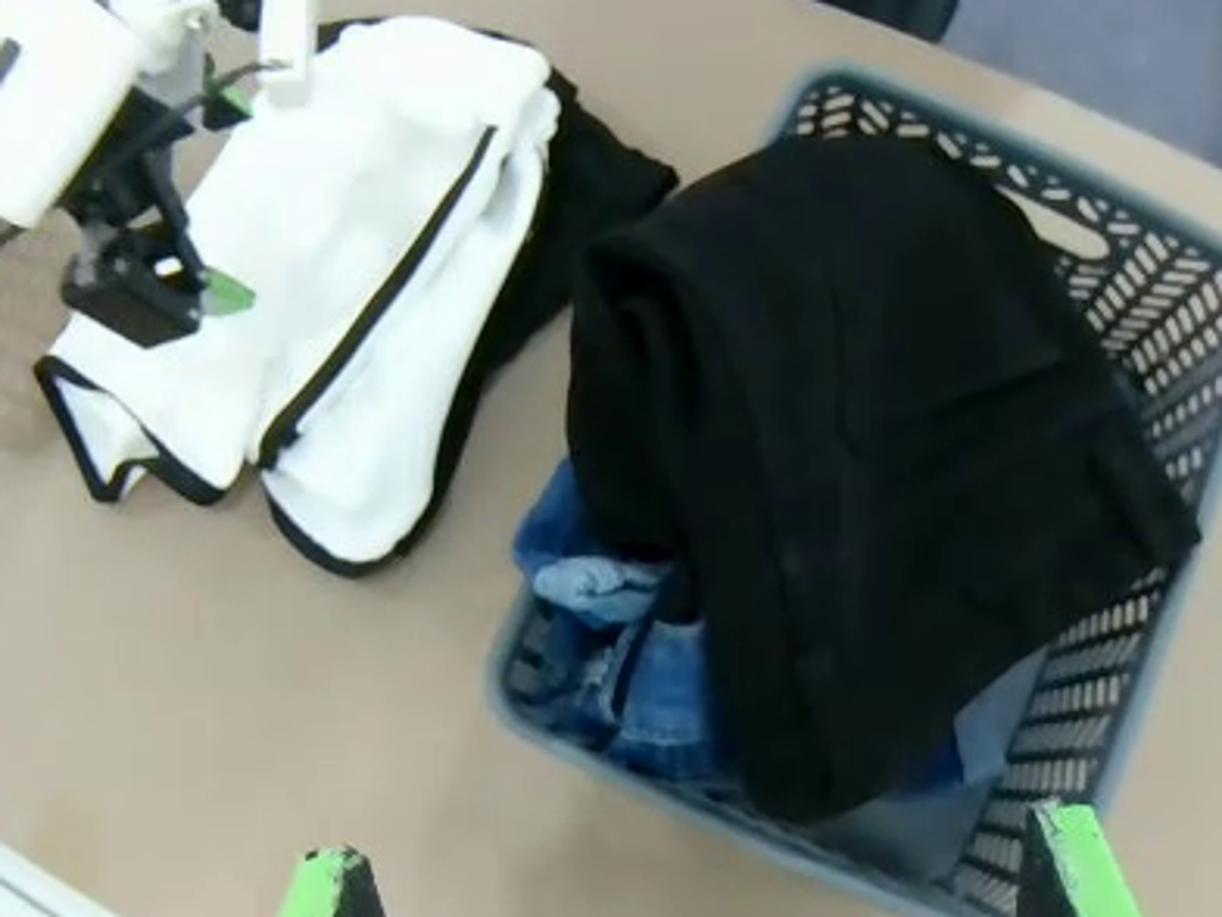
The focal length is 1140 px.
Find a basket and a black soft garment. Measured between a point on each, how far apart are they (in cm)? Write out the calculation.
Basket: at (1173, 304), depth ≈ 48.9 cm
Black soft garment: at (849, 400), depth ≈ 36.7 cm
Difference in the image plane ≈ 17.5 cm
Depth difference = 48.9 - 36.7 = 12.2 cm
Straight-line distance = √(difference in the image plane² + depth difference²) = √(17.5² + 12.2²) = 21.3 cm
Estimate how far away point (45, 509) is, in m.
0.508
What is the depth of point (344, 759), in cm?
49.7
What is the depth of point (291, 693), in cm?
50.1
